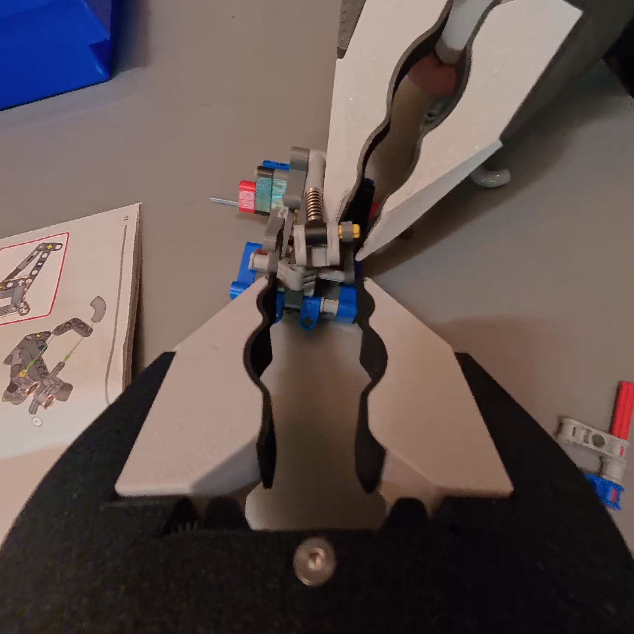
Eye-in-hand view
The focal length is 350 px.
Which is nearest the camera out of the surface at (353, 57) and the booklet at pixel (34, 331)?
the surface at (353, 57)
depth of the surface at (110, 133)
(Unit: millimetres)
244 millimetres
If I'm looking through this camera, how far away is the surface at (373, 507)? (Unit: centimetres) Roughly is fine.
14 centimetres
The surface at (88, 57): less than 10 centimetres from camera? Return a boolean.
false
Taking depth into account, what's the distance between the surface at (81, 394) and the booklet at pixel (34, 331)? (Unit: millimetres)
51 millimetres
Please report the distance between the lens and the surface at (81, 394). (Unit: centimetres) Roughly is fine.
16 centimetres
